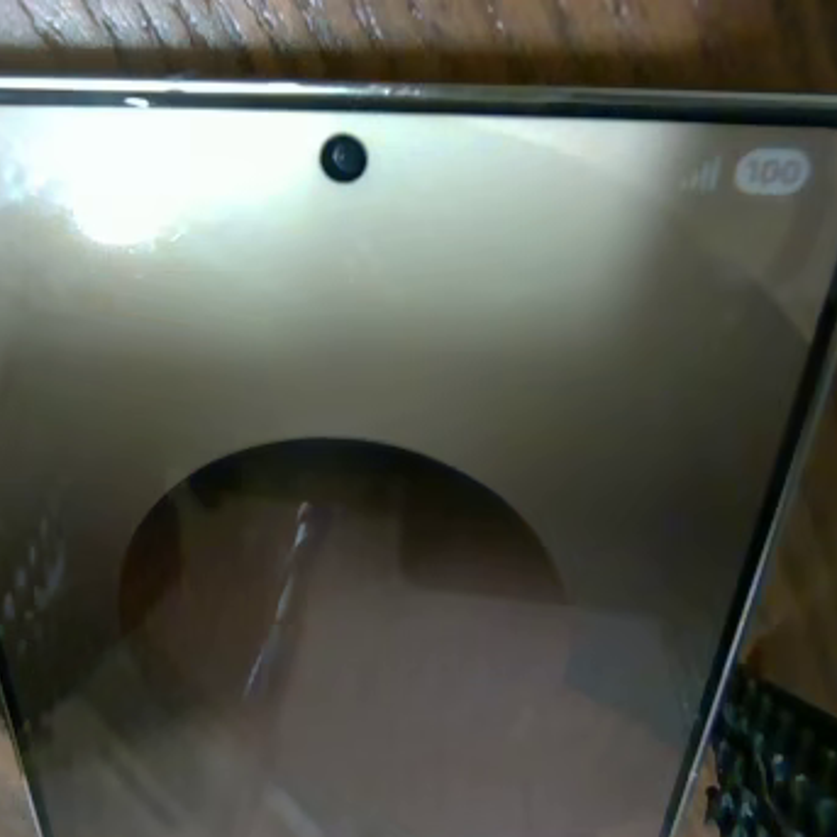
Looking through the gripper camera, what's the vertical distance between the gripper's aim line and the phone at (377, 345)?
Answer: 49 mm up
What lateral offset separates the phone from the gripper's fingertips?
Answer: 3 mm to the right
